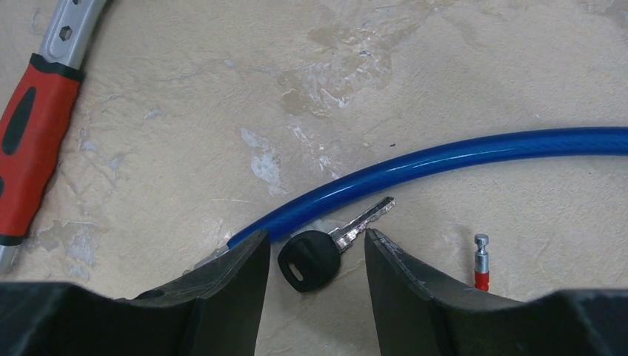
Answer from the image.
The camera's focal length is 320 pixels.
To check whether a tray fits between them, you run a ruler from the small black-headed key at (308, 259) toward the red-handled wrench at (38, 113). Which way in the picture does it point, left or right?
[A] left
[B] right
[A] left
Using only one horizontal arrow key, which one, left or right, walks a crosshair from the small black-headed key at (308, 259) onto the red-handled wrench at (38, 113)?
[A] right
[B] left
[B] left
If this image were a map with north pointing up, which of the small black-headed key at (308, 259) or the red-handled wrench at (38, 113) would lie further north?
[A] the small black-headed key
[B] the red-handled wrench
[B] the red-handled wrench
